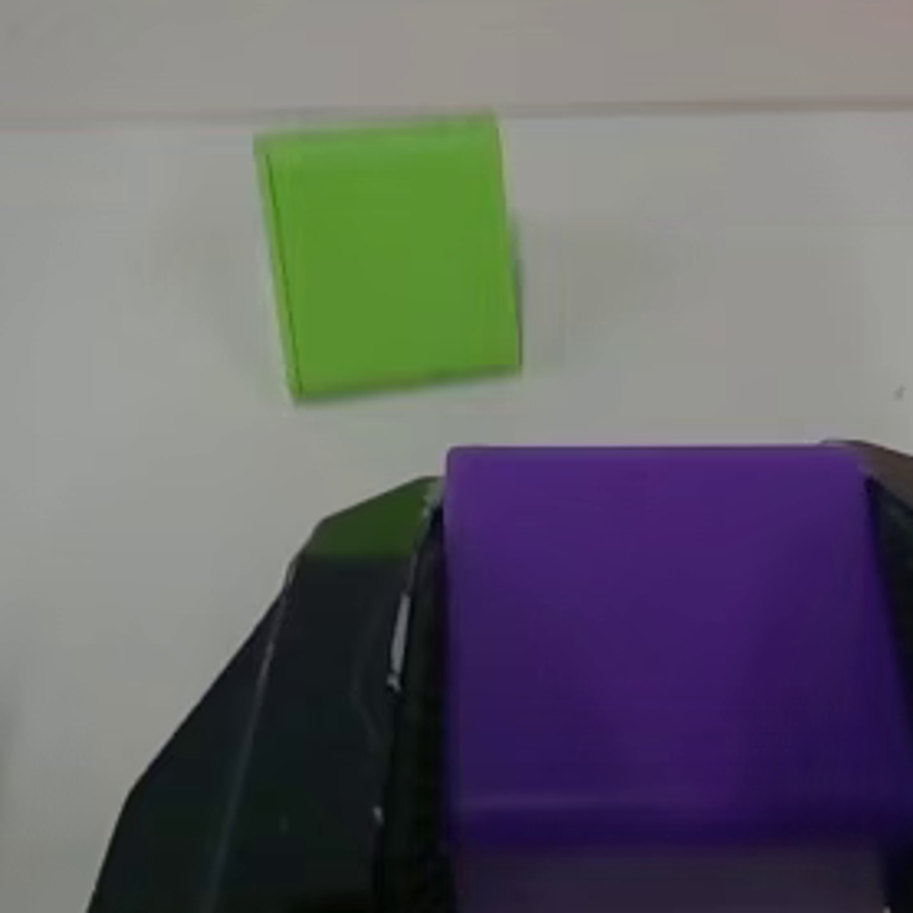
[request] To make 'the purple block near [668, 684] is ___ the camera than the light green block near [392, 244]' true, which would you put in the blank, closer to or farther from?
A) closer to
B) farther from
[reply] A)
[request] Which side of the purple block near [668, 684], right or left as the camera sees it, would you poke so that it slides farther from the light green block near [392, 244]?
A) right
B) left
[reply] B)
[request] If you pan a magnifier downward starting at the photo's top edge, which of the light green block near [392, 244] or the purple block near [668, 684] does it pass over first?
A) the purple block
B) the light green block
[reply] B)
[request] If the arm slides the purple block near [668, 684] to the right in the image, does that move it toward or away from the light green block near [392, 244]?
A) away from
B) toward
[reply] A)
